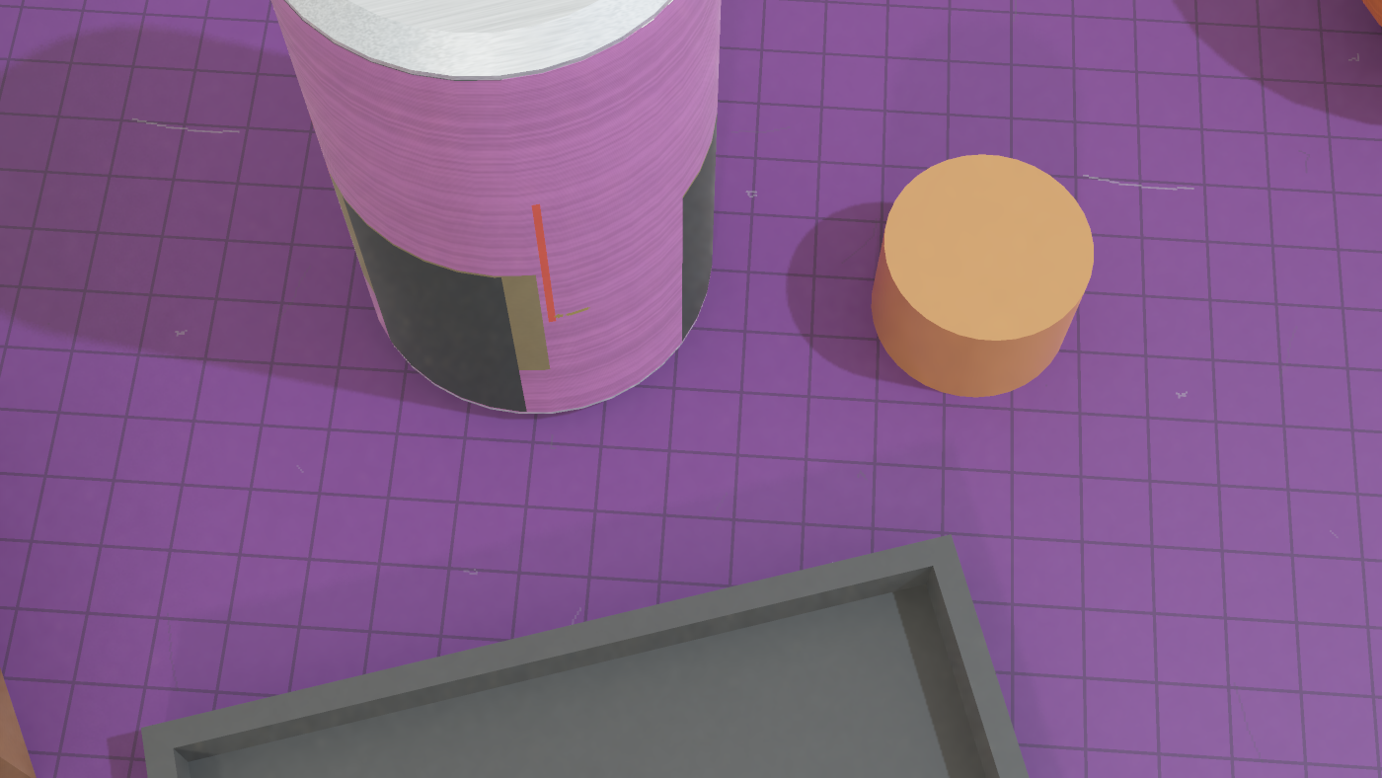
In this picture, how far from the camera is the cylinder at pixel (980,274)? 34.1 cm.
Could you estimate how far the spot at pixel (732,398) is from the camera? 35.9 cm.
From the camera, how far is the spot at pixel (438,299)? 31.4 cm.
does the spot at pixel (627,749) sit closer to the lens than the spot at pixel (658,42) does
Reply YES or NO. NO.
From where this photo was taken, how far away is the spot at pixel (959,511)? 35.0 cm.
